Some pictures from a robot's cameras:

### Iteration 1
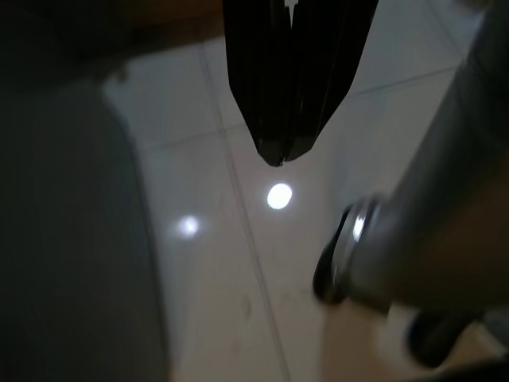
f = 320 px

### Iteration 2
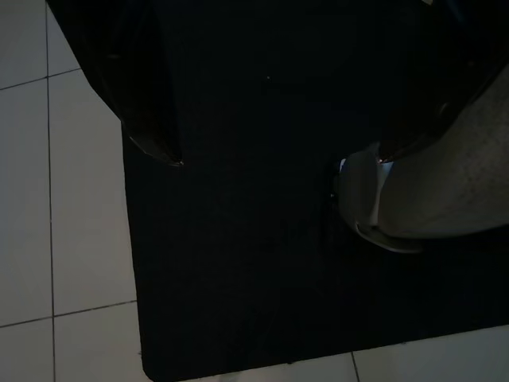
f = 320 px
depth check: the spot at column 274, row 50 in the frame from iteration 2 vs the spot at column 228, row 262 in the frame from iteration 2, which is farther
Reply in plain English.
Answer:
Probably the spot at column 274, row 50 in the frame from iteration 2.
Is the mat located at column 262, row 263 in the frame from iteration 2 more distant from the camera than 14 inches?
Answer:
Yes.
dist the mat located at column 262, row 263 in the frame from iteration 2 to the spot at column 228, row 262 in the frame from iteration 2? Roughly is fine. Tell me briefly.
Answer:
Best guess: 2 inches.
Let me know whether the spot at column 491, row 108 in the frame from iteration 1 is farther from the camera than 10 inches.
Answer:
No.
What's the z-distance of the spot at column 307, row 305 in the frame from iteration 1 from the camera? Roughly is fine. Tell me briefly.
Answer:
Depth: 22 inches.
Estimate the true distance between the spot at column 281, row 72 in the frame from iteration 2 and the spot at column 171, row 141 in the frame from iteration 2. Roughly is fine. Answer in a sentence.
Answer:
I'd say 20 inches.
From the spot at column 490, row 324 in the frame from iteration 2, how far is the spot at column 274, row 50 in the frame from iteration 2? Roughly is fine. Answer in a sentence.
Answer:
It comes to 21 inches.
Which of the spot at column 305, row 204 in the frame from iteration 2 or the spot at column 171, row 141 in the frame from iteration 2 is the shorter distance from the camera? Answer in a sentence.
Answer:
The nearer one is the spot at column 171, row 141 in the frame from iteration 2.
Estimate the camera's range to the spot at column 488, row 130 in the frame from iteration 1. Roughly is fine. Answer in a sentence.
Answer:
That's 6 inches.
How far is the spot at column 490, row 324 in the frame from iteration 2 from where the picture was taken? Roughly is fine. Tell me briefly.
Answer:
Looks like 17 inches.
